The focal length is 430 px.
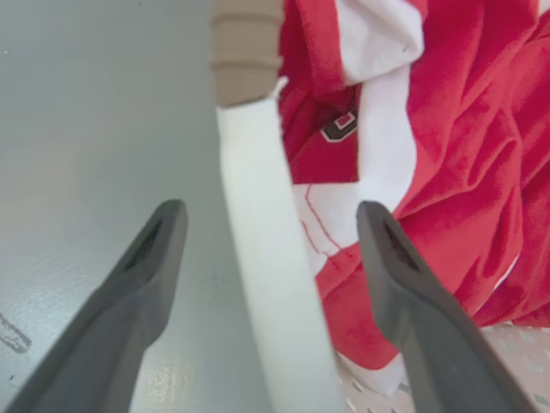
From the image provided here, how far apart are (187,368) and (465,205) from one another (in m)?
0.156

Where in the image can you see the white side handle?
(267, 257)

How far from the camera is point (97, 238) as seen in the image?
19.6 centimetres

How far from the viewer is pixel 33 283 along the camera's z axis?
0.193 meters

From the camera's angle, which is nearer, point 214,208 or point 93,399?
point 93,399

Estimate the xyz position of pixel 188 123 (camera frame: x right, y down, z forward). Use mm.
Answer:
(-40, -39, 196)

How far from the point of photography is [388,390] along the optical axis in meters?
0.167

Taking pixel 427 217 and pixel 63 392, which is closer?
pixel 63 392

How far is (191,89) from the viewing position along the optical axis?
0.633ft

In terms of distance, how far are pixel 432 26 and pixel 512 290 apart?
0.117m

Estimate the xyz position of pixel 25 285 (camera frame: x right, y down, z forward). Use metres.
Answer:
(-0.115, 0.036, 0.192)

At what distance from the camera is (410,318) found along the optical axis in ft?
0.261

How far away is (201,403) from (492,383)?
193 mm

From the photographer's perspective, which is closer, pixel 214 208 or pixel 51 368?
pixel 51 368

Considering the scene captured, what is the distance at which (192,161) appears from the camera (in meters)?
0.200

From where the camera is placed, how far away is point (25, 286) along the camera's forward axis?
192 millimetres

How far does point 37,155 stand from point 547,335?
24.5 cm

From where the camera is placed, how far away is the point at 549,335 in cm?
20.2
